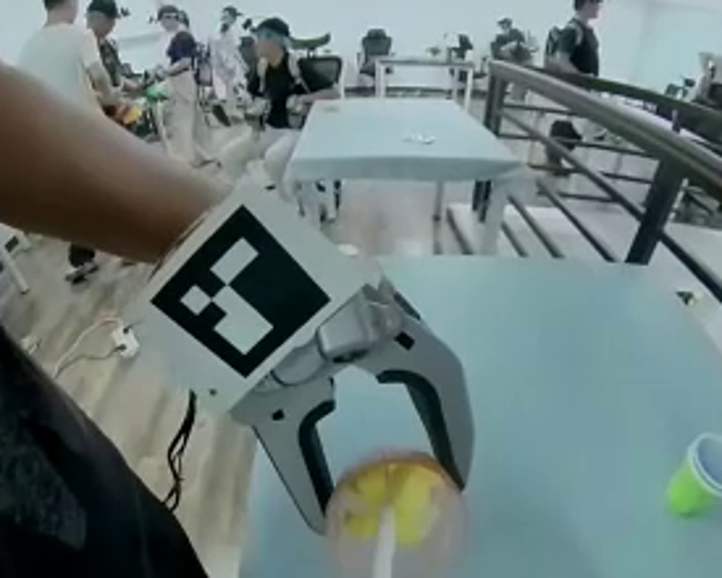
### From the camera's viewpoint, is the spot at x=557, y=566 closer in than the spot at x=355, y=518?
No.

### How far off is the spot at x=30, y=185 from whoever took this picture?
191 mm.

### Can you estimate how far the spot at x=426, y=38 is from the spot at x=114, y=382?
5771 mm.

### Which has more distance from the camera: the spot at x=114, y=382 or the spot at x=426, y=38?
The spot at x=426, y=38.

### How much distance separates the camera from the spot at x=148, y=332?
139 mm.

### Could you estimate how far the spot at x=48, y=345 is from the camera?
1876 mm.

